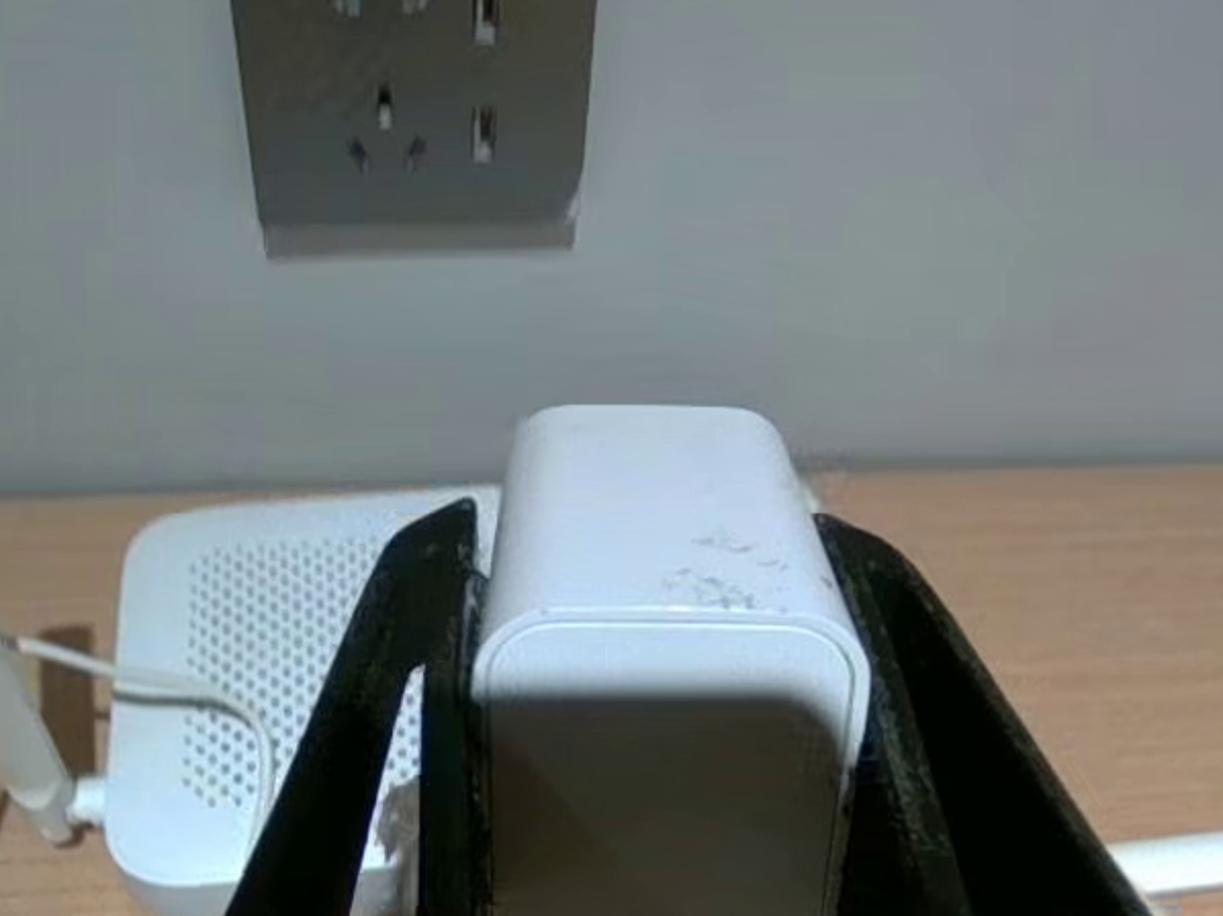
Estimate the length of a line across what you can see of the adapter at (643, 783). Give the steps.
Actual size ≈ 2.5 cm
Edge pixels: (492, 779), (852, 790)
Size in the image = √((852 - 492)² + (790 - 779)²) = 360 px
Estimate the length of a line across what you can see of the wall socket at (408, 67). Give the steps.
Actual size ≈ 8.2 cm
Edge pixels: (237, 69), (591, 65)
Size in the image = √((591 - 237)² + (69 - 65)²) = 354 px
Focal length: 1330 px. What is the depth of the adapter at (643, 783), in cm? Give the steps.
Distance from the camera = focal length · actual size / size in the image = 1330 · 2.5 / 360 = 9.2 cm
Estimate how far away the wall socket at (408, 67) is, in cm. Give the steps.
Distance from the camera = focal length · actual size / size in the image = 1330 · 8.2 / 354 = 30.8 cm
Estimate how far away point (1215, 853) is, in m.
0.32
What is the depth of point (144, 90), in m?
0.31
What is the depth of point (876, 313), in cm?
38.2
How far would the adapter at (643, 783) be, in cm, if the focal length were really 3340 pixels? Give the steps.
Distance from the camera = focal length · actual size / size in the image = 3340 · 2.5 / 360 = 23.2 cm
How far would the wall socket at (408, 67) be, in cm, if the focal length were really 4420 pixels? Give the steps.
Distance from the camera = focal length · actual size / size in the image = 4420 · 8.2 / 354 = 102.4 cm
